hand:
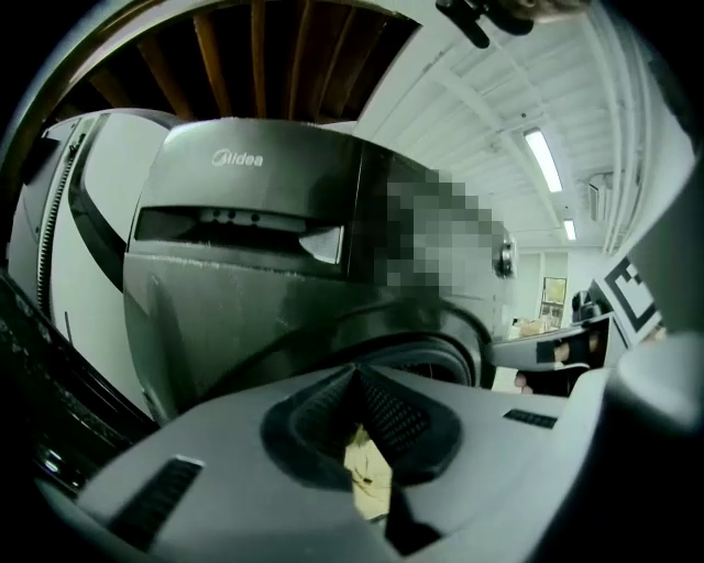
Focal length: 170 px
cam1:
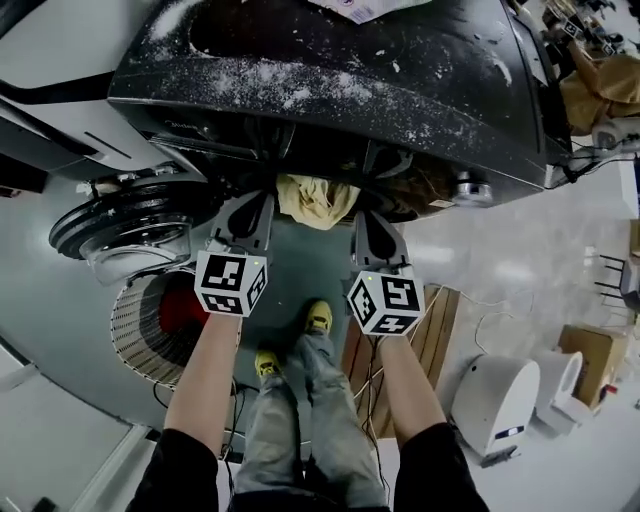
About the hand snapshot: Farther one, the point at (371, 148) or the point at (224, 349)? The point at (371, 148) is farther.
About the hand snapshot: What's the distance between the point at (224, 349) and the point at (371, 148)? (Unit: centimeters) Roughly 20.3 centimeters.
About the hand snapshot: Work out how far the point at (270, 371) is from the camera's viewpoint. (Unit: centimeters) It's roughly 10.7 centimeters from the lens.
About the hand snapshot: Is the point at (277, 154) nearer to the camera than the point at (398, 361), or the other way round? The point at (277, 154).
